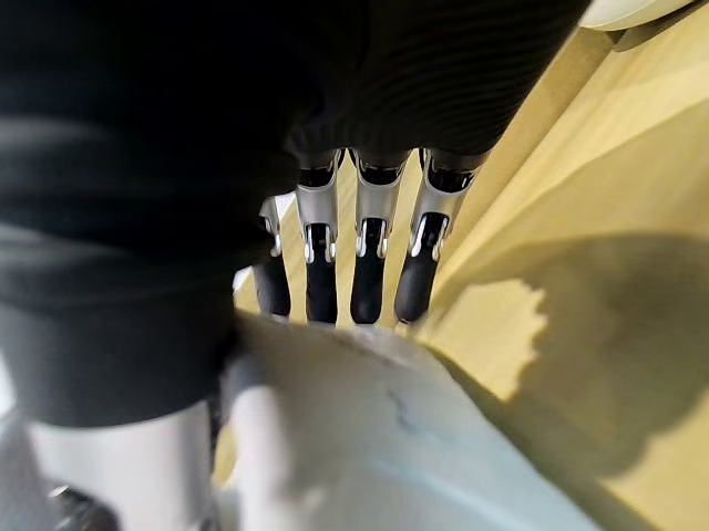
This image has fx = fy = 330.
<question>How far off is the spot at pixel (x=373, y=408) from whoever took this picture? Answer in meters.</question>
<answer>0.068</answer>
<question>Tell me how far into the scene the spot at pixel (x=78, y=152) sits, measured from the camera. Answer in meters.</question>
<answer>0.035</answer>
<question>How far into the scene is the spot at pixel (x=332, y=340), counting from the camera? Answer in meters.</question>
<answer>0.081</answer>
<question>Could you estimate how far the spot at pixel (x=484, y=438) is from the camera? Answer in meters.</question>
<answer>0.072</answer>
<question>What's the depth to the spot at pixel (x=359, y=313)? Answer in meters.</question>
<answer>0.136</answer>
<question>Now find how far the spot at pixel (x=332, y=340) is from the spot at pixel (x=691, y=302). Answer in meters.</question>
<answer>0.072</answer>
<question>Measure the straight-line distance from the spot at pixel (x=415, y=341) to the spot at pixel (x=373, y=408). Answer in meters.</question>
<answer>0.080</answer>
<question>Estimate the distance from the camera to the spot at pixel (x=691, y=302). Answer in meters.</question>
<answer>0.063</answer>
